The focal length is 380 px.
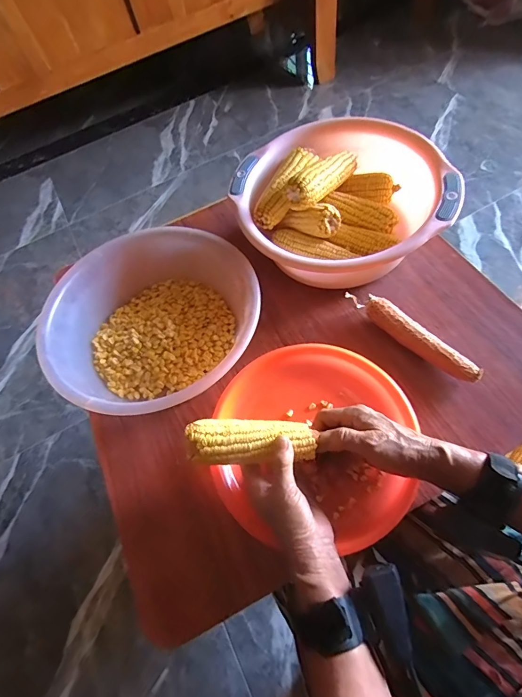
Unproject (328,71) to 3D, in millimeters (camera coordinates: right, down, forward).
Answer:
(312, -1273, 1745)

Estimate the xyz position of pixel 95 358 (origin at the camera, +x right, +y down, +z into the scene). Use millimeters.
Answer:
(-235, 14, 541)

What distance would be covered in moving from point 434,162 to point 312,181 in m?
0.177

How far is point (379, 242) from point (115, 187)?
125.8cm

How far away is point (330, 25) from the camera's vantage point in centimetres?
155.3

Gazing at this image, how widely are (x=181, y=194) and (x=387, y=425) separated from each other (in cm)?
133.0

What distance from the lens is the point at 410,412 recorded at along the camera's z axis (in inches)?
17.28

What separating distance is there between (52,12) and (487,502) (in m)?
1.668

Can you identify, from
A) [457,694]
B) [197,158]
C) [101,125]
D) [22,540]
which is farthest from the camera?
[101,125]

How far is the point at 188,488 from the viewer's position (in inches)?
18.08

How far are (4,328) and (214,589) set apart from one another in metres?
1.133

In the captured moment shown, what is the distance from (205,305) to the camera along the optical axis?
561 mm

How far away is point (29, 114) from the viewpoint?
172.1 cm

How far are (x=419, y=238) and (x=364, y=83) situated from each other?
1745 millimetres

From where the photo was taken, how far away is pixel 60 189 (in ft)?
4.910

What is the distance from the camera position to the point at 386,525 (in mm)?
390

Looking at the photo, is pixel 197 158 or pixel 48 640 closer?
pixel 48 640

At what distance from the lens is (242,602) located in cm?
39.3

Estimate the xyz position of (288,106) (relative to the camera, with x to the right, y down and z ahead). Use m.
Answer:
(0.122, -1.077, 1.689)

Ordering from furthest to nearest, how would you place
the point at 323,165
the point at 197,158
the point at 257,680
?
1. the point at 197,158
2. the point at 257,680
3. the point at 323,165

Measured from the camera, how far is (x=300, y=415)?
1.545 ft

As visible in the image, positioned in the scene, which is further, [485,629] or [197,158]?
[197,158]

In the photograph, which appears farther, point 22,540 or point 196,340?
point 22,540
